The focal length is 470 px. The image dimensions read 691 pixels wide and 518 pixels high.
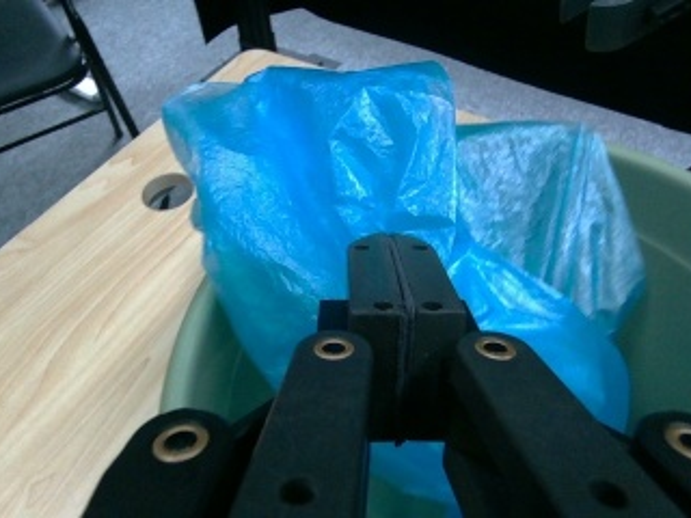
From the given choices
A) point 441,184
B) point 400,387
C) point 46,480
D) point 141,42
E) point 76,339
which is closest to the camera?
point 400,387

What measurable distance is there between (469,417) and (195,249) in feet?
1.22

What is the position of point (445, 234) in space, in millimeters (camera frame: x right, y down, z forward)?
(29, -7, 134)

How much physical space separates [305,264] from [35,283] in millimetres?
369

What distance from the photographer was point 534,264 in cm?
15.8

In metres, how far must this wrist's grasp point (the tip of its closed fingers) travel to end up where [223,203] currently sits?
0.05

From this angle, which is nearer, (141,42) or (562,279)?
(562,279)

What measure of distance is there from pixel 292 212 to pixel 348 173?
0.02 meters

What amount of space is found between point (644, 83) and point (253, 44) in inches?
43.05

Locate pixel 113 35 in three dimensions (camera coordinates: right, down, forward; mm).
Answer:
(-892, -859, 1785)

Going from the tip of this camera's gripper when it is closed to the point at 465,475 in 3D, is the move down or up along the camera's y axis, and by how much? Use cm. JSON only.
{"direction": "down", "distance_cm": 2.6}

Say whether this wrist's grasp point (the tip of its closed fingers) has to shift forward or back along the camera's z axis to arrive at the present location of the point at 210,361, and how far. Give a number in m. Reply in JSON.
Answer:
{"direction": "forward", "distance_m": 0.030}

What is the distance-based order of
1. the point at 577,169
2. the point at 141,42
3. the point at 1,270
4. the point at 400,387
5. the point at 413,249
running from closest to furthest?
the point at 400,387 < the point at 413,249 < the point at 577,169 < the point at 1,270 < the point at 141,42

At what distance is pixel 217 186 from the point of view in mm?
130

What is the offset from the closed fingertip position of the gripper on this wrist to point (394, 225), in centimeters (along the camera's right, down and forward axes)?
(0.5, -1.7, 1.9)

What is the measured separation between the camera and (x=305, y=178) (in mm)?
135

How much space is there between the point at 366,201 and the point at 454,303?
0.197 ft

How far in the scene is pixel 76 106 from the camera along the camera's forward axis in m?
1.49

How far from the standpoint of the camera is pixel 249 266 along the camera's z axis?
122mm

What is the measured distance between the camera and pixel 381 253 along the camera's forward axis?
101mm

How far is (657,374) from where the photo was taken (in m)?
0.21

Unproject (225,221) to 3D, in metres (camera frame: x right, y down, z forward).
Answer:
(-0.032, -0.010, 0.125)

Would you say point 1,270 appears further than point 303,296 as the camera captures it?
Yes

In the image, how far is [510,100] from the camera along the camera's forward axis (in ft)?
4.55

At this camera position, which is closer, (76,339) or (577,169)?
(577,169)

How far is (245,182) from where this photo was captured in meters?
0.13

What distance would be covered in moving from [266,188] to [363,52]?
163.1 centimetres
